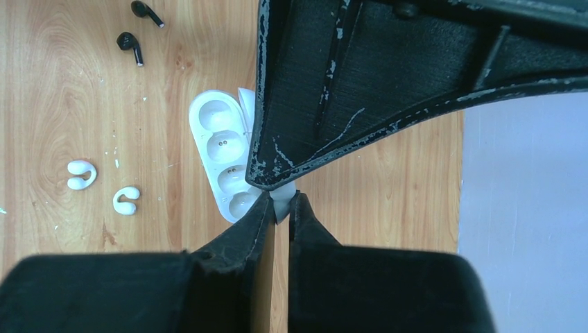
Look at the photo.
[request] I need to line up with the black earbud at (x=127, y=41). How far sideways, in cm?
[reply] Left by 15.4 cm.
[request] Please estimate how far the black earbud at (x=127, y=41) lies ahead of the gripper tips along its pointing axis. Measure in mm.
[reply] About 194 mm.
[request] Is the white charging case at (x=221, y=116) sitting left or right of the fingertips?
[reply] Left.
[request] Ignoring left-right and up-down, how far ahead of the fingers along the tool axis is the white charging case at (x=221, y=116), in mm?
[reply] About 15 mm.
